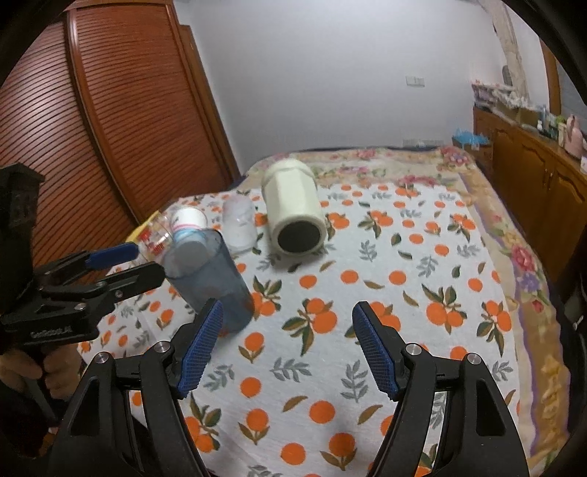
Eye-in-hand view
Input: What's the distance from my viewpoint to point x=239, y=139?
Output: Roughly 227.7 centimeters.
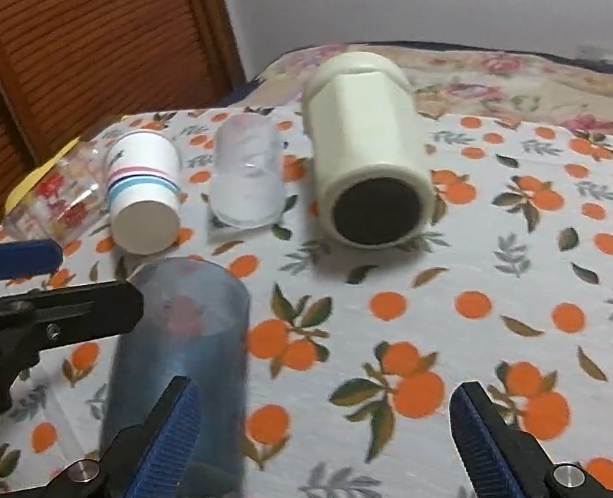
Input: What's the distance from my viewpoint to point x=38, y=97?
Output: Roughly 79.6 centimeters.
